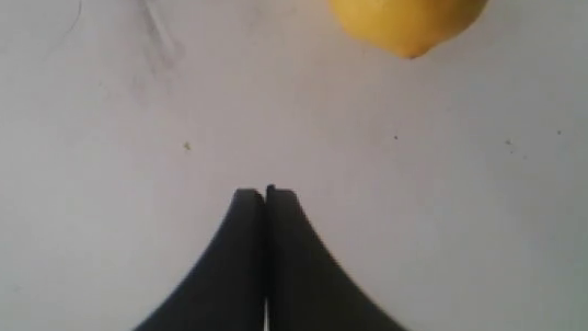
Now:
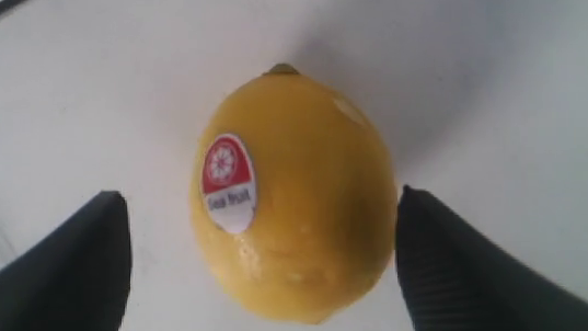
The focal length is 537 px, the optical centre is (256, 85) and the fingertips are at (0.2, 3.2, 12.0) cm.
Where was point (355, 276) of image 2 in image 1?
[463, 8]
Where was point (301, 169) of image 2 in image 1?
out of view
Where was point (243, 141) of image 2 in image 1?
out of view
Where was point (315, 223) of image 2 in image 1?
out of view
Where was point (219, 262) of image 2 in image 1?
out of view
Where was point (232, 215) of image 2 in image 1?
out of view
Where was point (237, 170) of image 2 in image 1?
out of view
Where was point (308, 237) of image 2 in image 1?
out of view
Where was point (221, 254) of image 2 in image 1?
out of view
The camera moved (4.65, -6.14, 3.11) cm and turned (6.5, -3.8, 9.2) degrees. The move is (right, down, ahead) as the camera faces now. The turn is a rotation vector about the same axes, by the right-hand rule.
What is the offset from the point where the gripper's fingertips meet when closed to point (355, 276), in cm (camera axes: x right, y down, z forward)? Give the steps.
In image 1: (463, 8)
Lens distortion: small
With the camera's turn undone = (463, 8) rotated by (-6.5, 3.8, -9.2) degrees = (491, 33)
Parallax in y = 33 − 276 = -243 px
Pixels from centre = 33 − 85 = -52 px
Depth = (focal length × move down − pixels from centre × move ahead) / parallax = (537 × (-6.14) − (-52) × 3.11) / (-243) = (-3297.18 − (-161.72)) / (-243) = -3135.46 / (-243) = 12.9 cm
Right of the camera = (x − centre x) × depth / focal length = (355 − 256) × 12.9 / 537 = 2.4 cm
Down from the camera = (y − centre y) × depth / focal length = (276 − 85) × 12.9 / 537 = 4.6 cm
From the fingertips = (right, down, depth) − fingertips = (2.4, 4.6, 12.9) − (0.2, 3.2, 12.0) = (2.2, 1.4, 0.9) cm
Is that point where the fingertips would close? maybe
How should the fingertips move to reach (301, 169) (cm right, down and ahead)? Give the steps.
In image 1: out of view, so can't triangulate
Estimated depth ≈ 12.4 cm
Right of the camera = (x − centre x) × depth / focal length = (301 − 256) × 12.4 / 537 = 1.0 cm
Down from the camera = (y − centre y) × depth / focal length = (169 − 85) × 12.4 / 537 = 1.9 cm
From the fingertips = (right, down, depth) − fingertips = (1.0, 1.9, 12.4) − (0.2, 3.2, 12.0) = (0.8, -1.3, 0.4) cm
Is that point where the fingertips would close? maybe
